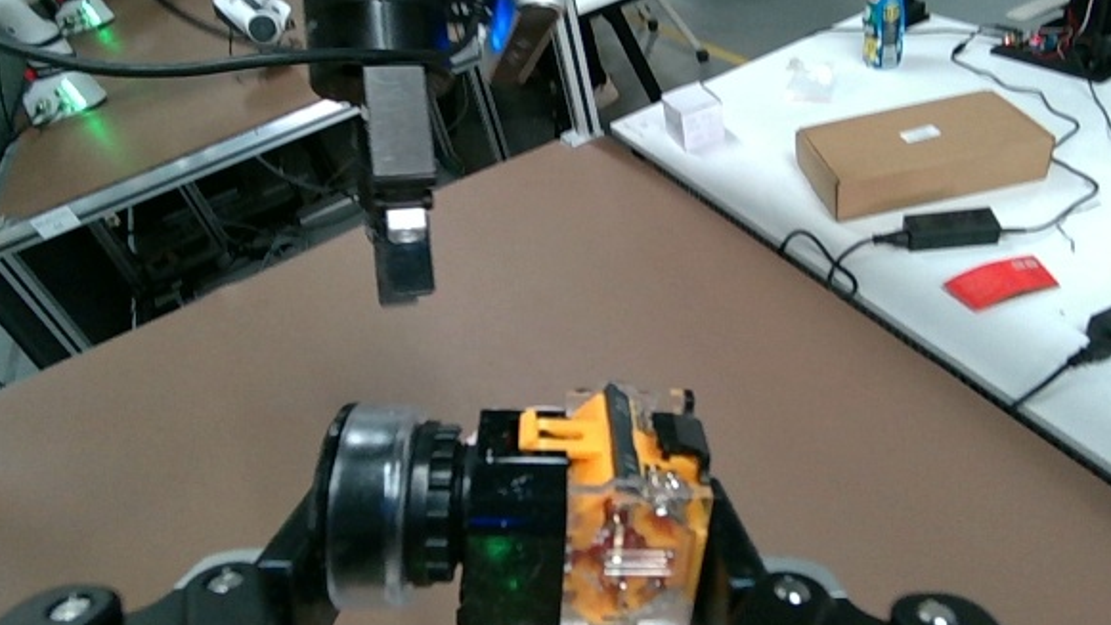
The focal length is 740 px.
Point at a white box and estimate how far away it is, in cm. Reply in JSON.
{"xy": [693, 107], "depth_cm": 127.1}
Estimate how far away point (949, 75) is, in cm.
130.4
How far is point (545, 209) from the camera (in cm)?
121.9
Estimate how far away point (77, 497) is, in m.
0.91
